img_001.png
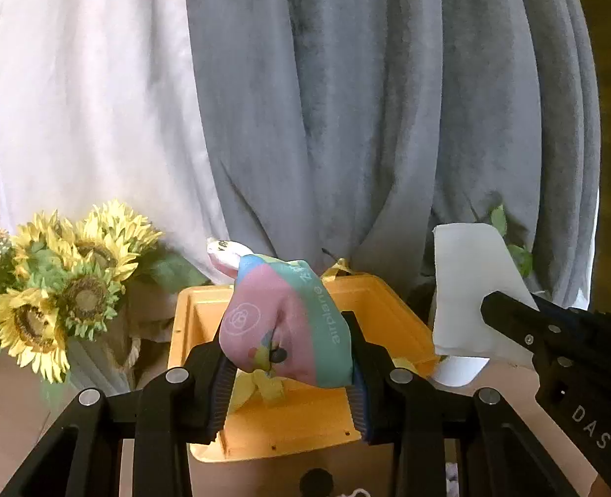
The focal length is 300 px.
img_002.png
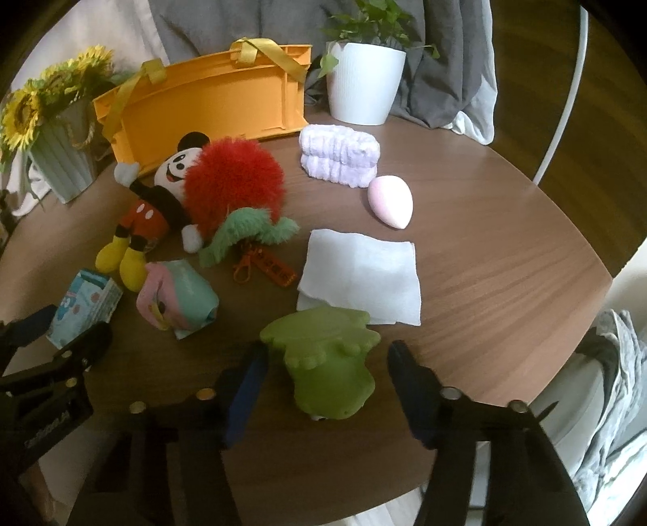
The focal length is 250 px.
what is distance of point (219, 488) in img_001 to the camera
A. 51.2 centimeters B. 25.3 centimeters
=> B
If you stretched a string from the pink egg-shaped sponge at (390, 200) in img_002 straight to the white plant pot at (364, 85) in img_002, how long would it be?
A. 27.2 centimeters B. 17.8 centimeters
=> A
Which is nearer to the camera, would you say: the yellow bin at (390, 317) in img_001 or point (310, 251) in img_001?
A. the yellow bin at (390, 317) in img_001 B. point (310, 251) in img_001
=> A
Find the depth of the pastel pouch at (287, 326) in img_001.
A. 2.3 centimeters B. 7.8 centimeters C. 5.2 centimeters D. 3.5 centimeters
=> B
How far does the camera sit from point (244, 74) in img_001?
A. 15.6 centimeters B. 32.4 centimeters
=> B
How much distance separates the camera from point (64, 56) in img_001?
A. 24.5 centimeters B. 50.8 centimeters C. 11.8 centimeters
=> A
